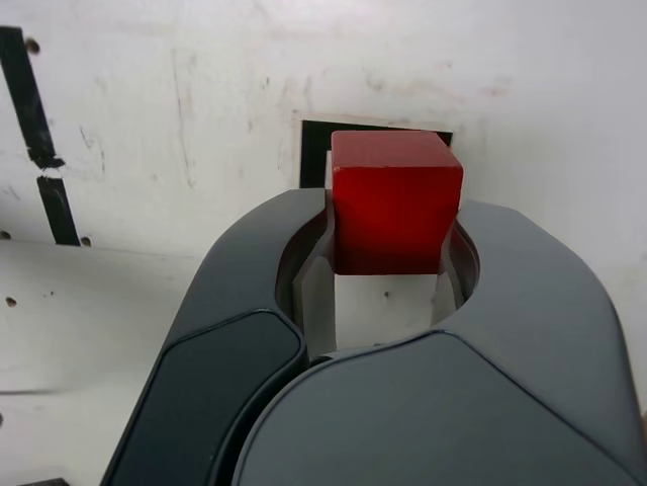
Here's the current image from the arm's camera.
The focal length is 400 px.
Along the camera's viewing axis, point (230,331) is 2.9 in out.
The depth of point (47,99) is 10.1 in.
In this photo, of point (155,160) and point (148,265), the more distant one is point (148,265).
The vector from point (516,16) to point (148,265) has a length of 11.8 in.
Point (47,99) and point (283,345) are 10.9 in apart.
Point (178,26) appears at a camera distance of 9.1 in.
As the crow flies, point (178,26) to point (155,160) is 3.4 in.
